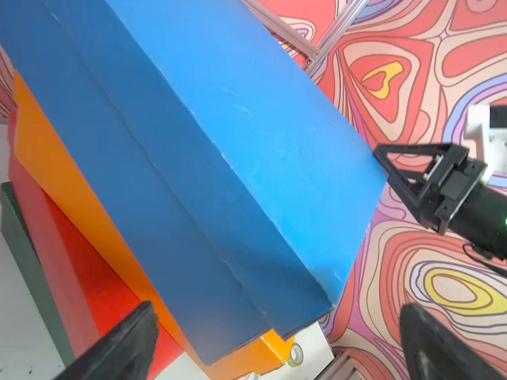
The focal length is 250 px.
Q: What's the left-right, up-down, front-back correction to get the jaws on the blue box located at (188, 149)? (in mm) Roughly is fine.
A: left 40, up 47, forward 45
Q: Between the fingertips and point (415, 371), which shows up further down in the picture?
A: point (415, 371)
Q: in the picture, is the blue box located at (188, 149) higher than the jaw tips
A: yes
